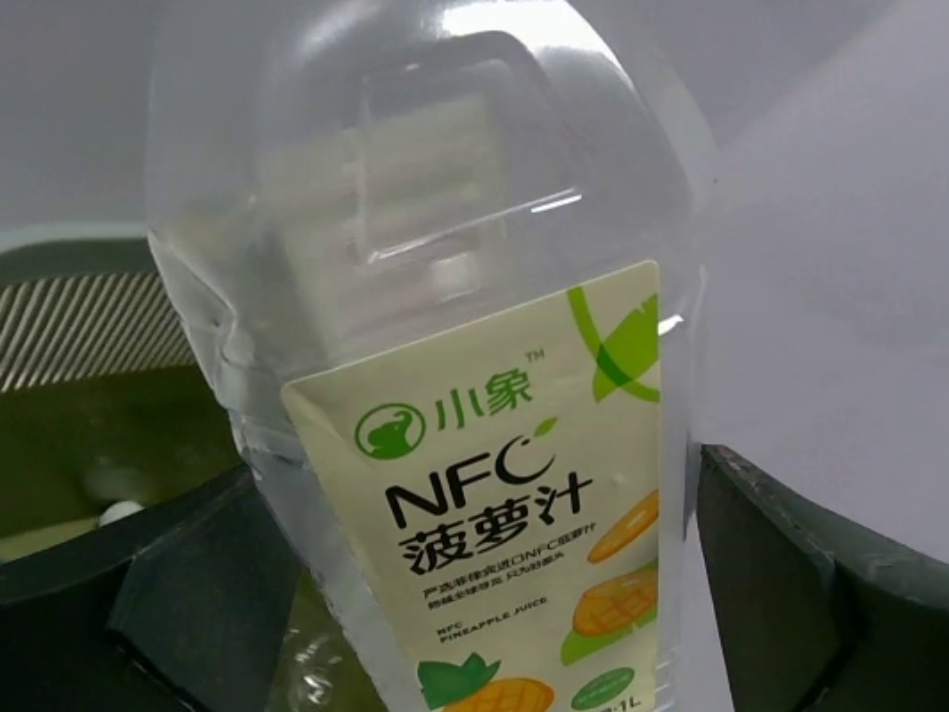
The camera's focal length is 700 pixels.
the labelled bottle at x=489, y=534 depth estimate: 12.3 cm
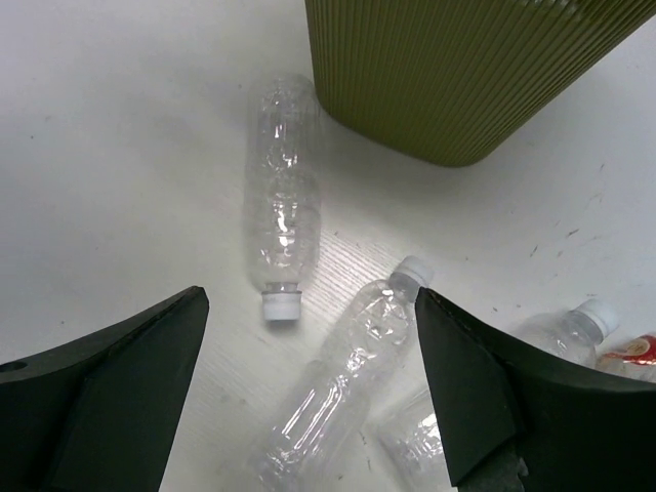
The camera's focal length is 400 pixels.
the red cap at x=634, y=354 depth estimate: 31.6 cm
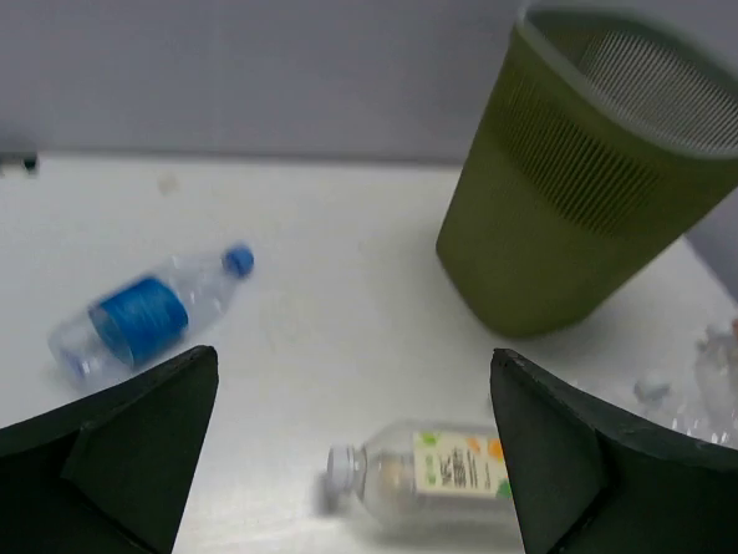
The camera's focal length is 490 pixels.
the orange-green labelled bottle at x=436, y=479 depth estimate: 39.3 cm
